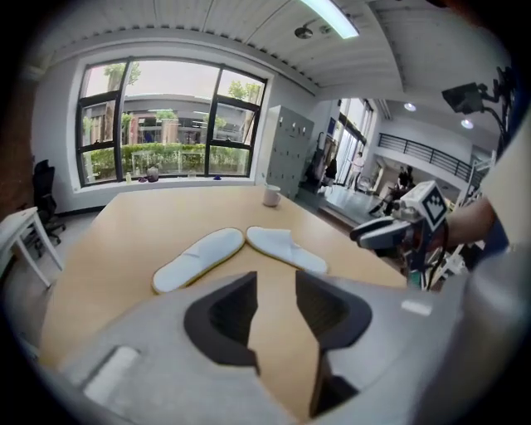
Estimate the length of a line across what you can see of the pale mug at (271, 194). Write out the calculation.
Physical size ≈ 10.4 cm
Edge pixels: (270, 206), (273, 185)
Apparent size = √((273 − 270)² + (206 − 185)²) = 21 px
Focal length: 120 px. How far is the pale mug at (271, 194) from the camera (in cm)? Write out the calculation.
Distance = focal length × physical size ÷ apparent size = 120 × 10.4 ÷ 21 = 59.4 cm
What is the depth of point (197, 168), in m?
2.156
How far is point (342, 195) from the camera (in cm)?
357.0
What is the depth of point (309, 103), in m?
2.270
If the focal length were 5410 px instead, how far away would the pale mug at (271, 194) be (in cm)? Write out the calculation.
Distance = focal length × physical size ÷ apparent size = 5410 × 10.4 ÷ 21 = 2679.2 cm
